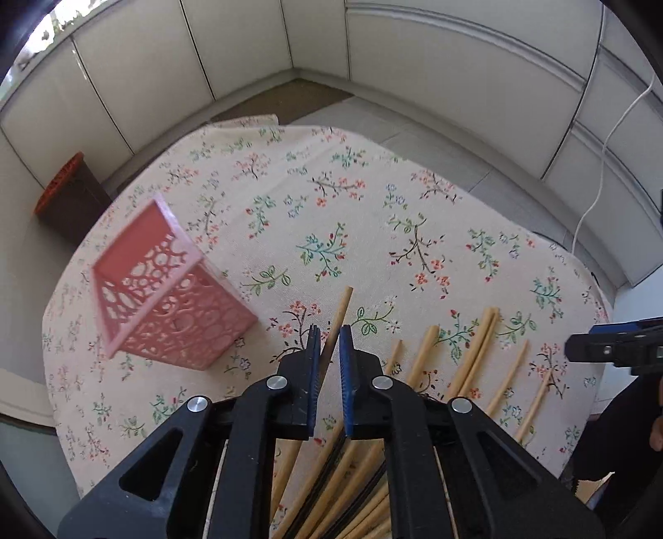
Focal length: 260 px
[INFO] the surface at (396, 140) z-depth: 70.1 cm
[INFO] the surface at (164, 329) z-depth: 12.3 cm
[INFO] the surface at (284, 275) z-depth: 21.9 cm
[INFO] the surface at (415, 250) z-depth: 22.0 cm
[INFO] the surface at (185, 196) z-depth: 27.8 cm
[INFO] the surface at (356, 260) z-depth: 22.0 cm
